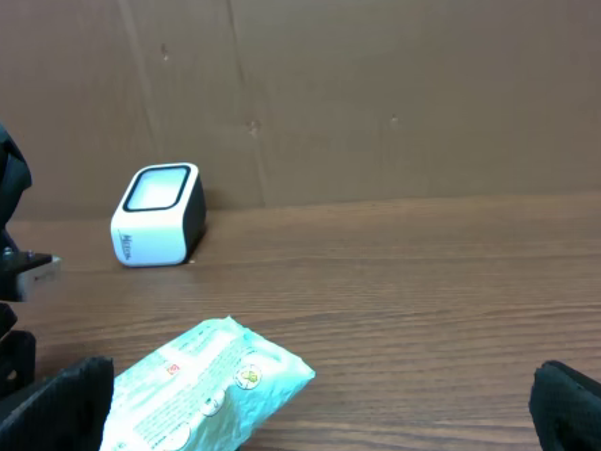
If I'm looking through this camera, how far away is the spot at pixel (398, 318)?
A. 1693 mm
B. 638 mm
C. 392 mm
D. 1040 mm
C
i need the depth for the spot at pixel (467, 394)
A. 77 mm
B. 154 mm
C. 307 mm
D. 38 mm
C
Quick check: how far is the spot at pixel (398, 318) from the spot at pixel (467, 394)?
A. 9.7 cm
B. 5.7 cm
A
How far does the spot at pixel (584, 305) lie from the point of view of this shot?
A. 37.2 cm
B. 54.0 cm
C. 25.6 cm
A
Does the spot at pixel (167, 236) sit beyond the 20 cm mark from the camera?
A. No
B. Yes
B
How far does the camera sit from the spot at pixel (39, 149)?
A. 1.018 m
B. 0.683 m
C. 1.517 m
B
